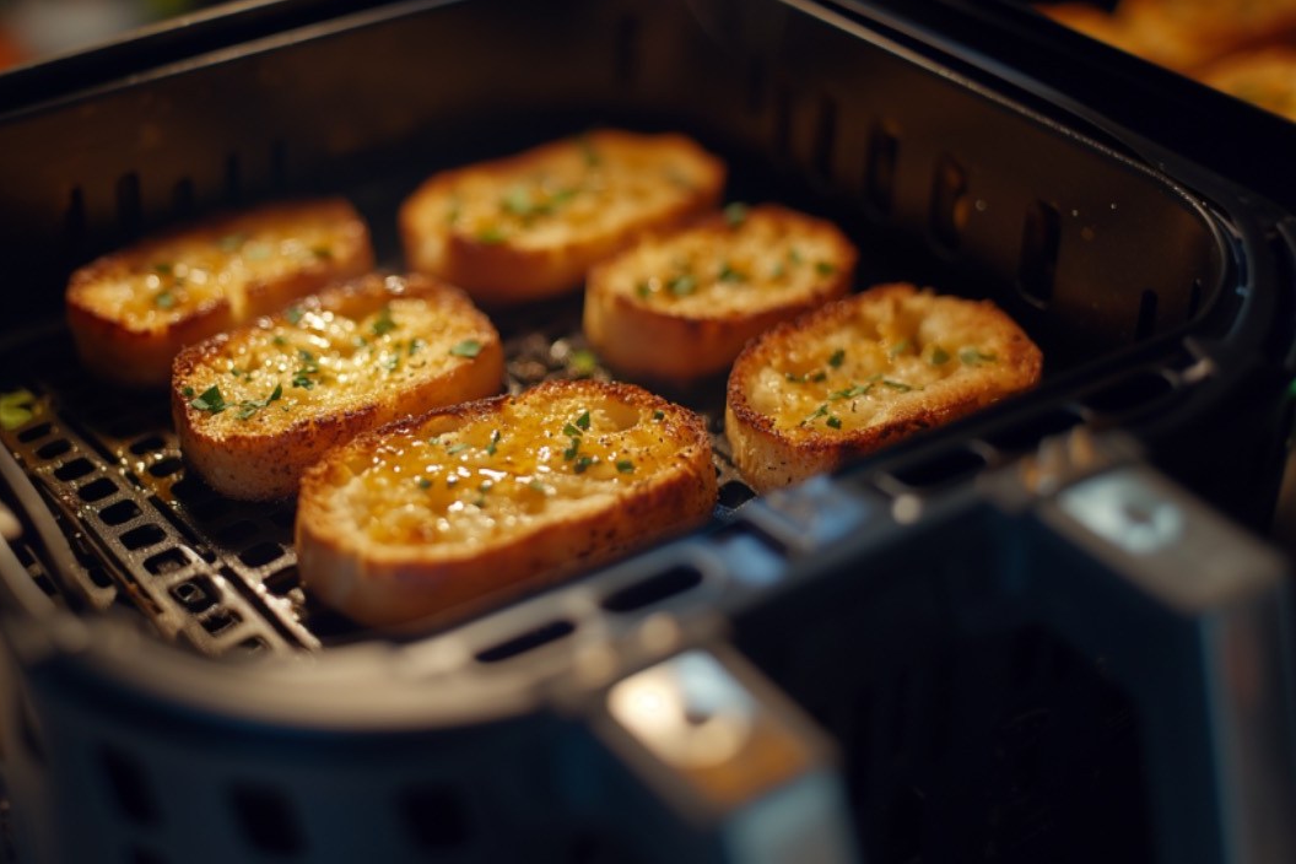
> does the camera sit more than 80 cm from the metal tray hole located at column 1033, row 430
No
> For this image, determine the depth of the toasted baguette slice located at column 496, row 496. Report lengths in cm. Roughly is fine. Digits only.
50
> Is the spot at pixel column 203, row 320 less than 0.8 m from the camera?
Yes
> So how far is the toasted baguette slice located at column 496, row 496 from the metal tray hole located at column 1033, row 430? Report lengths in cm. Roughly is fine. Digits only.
13
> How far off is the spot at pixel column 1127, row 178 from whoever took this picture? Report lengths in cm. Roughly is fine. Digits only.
50
